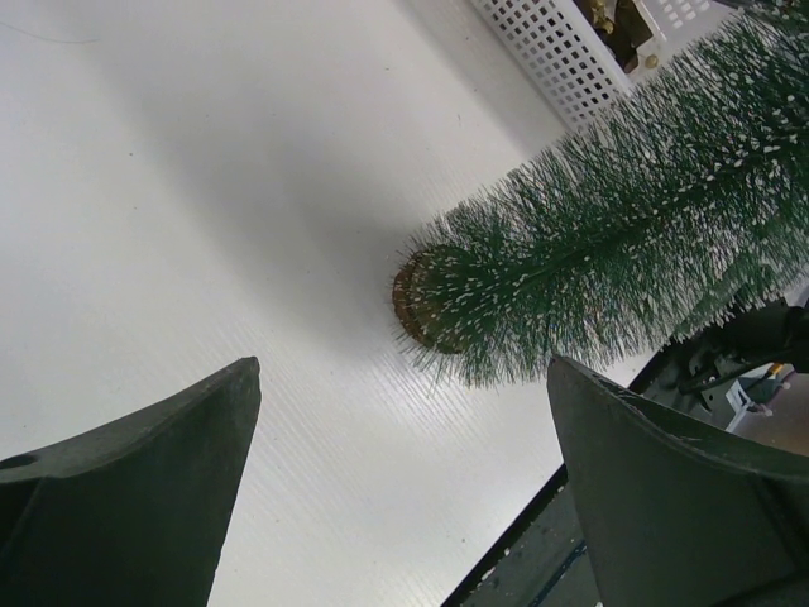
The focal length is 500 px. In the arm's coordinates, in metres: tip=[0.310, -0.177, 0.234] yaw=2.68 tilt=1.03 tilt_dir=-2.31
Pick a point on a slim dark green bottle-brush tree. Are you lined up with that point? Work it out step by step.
Slim dark green bottle-brush tree: at (622, 240)
Spot straight below the gripper: (277, 357)
Gap right in the image ≈ 0.118 m
Gap up in the image ≈ 0.052 m
Image right, in the arm's axes = (cos(yaw), sin(yaw)) = (cos(2.68), sin(2.68)) = (-0.895, 0.445)
Image up, in the arm's axes = (-sin(yaw), cos(yaw)) = (-0.445, -0.895)
Move = gap right × image right + gap up × image up = 0.118 × (-0.895, 0.445) + 0.052 × (-0.445, -0.895) = (-0.129, 0.006) m
New position = tip + move = (0.310, -0.177) + (-0.129, 0.006) = (0.181, -0.171) m
Distance to move = √((-0.129)² + 0.006²) = 0.129 m
Lined up (within 0.02 m)? 0.129 ≥ 0.02, so no
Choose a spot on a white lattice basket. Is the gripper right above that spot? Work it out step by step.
White lattice basket: at (549, 34)
Spot straight below the gripper: (277, 357)
Gap right in the image ≈ 0.199 m
Gap up in the image ≈ 0.256 m
Image right, in the arm's axes = (cos(yaw), sin(yaw)) = (cos(2.68), sin(2.68)) = (-0.895, 0.445)
Image up, in the arm's axes = (-sin(yaw), cos(yaw)) = (-0.445, -0.895)
Move = gap right × image right + gap up × image up = 0.199 × (-0.895, 0.445) + 0.256 × (-0.445, -0.895) = (-0.292, -0.141) m
New position = tip + move = (0.310, -0.177) + (-0.292, -0.141) = (0.018, -0.318) m
Distance to move = √((-0.292)² + (-0.141)²) = 0.324 m
Lined up (within 0.02 m)? 0.324 ≥ 0.02, so no
